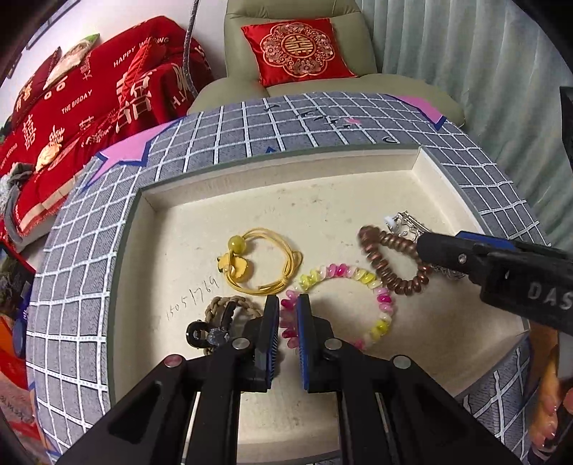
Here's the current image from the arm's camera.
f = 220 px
**Question:** Taking the point at (390, 387) as the closer one, how much farther is the point at (305, 401)?
a. 2.9 in b. 2.0 in c. 1.4 in d. 1.0 in
**Answer:** b. 2.0 in

**Question:** Which is farther from the spot the photo was taken from, the point at (371, 285) or the point at (243, 419)?
a. the point at (371, 285) b. the point at (243, 419)
**Answer:** a. the point at (371, 285)

**Question:** Which one is farther, camera-wise: the point at (456, 285) or the point at (277, 135)?
a. the point at (456, 285) b. the point at (277, 135)
**Answer:** b. the point at (277, 135)

**Question:** Please tell me the depth of the point at (364, 246) as seen from the camera.
a. 9.3 in b. 6.1 in
**Answer:** b. 6.1 in

**Question:** How far apart, point to point, are the point at (364, 246) and the point at (305, 401)?
a. 8.1 in b. 14.5 in c. 2.5 in d. 4.5 in
**Answer:** d. 4.5 in

